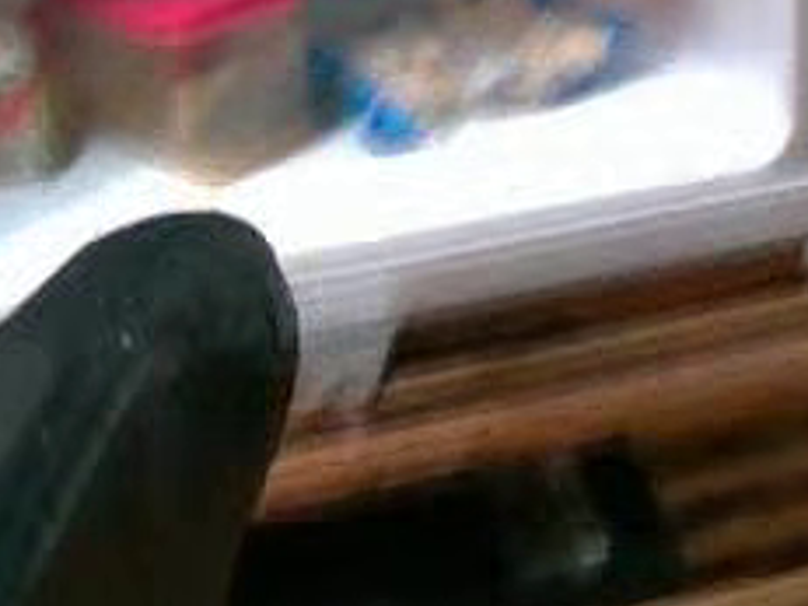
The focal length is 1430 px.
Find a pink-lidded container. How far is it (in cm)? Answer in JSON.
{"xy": [176, 40], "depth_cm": 49.5}
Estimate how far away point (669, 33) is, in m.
0.603
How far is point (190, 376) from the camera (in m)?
0.080
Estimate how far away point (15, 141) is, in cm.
51.5
